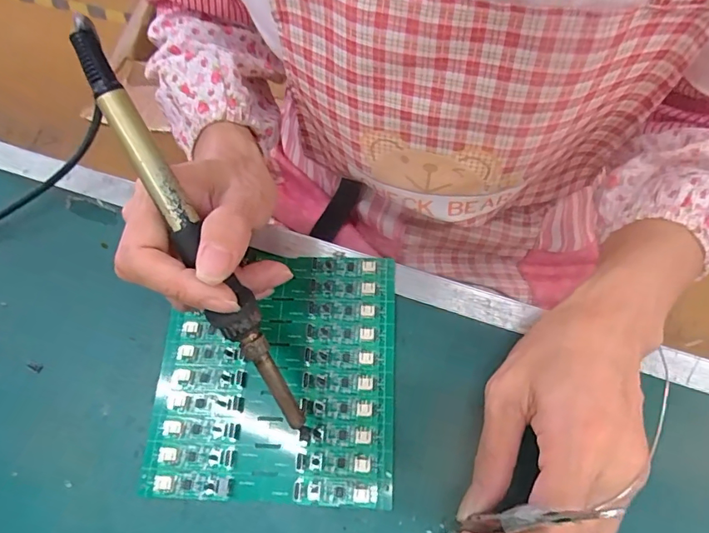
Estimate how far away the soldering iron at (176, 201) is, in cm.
20.8
